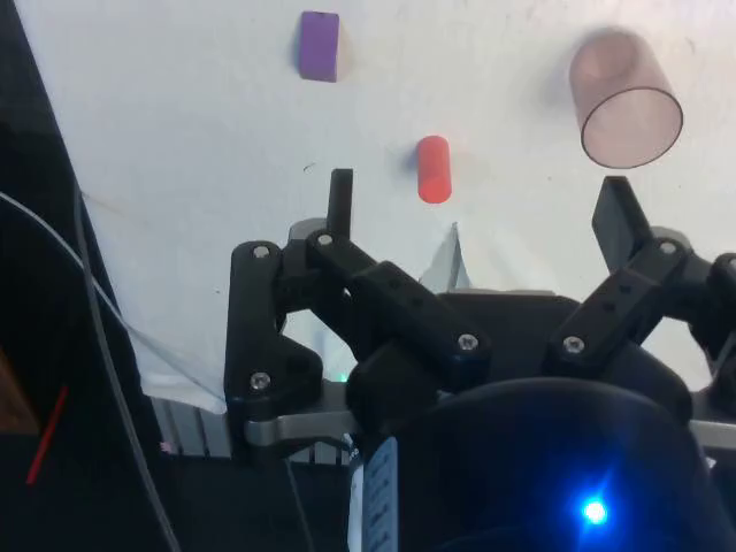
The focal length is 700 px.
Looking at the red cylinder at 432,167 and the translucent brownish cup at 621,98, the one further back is the red cylinder.
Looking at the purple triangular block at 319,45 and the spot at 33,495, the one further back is the spot at 33,495.
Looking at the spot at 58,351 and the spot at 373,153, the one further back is the spot at 58,351.
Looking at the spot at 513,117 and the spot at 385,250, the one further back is the spot at 385,250.
